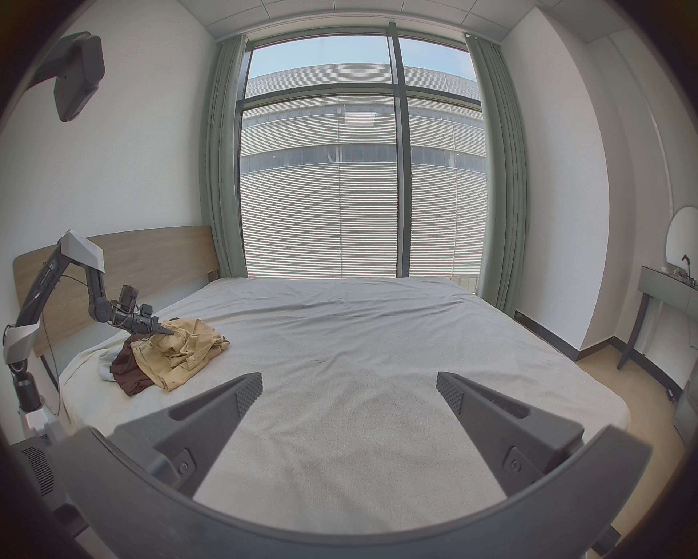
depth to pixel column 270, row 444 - 282 mm
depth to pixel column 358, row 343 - 631 mm
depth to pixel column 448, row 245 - 1453 mm
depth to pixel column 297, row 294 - 1111 mm
